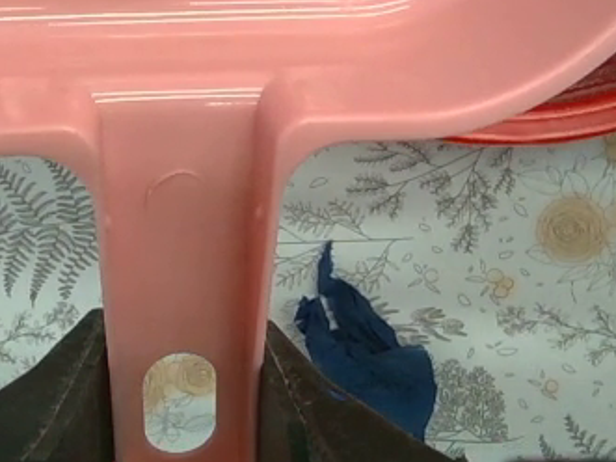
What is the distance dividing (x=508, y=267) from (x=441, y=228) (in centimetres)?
4.5

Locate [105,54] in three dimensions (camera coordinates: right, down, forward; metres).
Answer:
(-0.031, -0.027, 0.108)

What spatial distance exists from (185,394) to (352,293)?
0.12 m

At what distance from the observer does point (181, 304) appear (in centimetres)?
11.2

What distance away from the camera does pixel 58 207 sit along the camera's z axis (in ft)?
1.51

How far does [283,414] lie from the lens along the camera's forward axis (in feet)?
0.33

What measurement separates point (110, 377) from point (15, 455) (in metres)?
0.04

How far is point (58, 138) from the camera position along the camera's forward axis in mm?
92

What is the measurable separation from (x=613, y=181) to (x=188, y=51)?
40.0cm

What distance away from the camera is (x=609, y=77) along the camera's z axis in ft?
0.82

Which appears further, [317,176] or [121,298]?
[317,176]

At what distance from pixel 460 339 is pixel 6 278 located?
0.953ft

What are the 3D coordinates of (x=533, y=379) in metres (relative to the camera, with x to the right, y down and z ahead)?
(0.131, 0.088, 0.456)

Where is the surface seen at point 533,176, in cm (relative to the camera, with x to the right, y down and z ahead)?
(13.2, -3.2, 46.0)

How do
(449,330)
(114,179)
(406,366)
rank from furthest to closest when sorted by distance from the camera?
(449,330), (406,366), (114,179)

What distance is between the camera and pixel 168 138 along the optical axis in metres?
0.10

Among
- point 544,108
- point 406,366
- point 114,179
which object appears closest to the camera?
point 114,179

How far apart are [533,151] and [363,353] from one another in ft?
0.52

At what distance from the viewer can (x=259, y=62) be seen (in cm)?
10.9

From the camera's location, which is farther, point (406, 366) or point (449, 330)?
point (449, 330)

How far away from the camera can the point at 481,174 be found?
1.511ft

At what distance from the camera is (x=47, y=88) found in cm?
9.9

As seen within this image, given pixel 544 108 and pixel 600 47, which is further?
pixel 544 108
